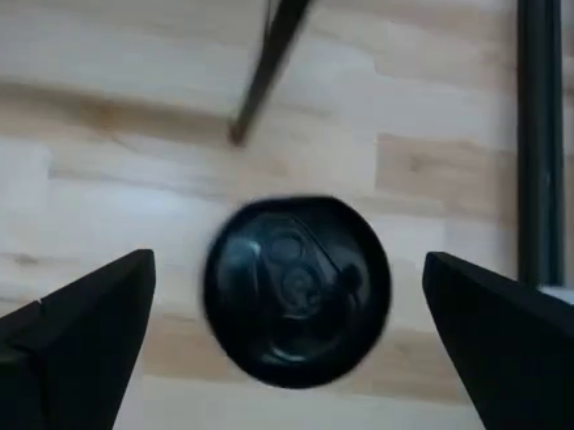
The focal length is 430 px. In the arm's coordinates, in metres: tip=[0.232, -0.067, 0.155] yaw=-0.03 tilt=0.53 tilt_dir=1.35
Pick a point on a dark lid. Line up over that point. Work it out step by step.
Dark lid: at (298, 272)
Going straight down, the gripper lands at: (287, 268)
Offset right in the image ≈ 0.003 m
Offset up in the image ≈ 0.000 m
Image right, in the arm's axes = (cos(yaw), sin(yaw)) = (cos(-0.03), sin(-0.03)) = (1.000, -0.030)
Image up, in the arm's axes = (-sin(yaw), cos(yaw)) = (0.030, 1.000)
Move = offset right × image right + offset up × image up = 0.003 × (1.000, -0.030) + 0.000 × (0.030, 1.000) = (0.003, 0.000) m
Goal = tip + move = (0.232, -0.067) + (0.003, 0.000) = (0.235, -0.067) m
Length of the move = √(0.003² + 0.000²) = 0.003 m
Lined up to begin with (within 0.02 m)? 0.003 < 0.02, so yes
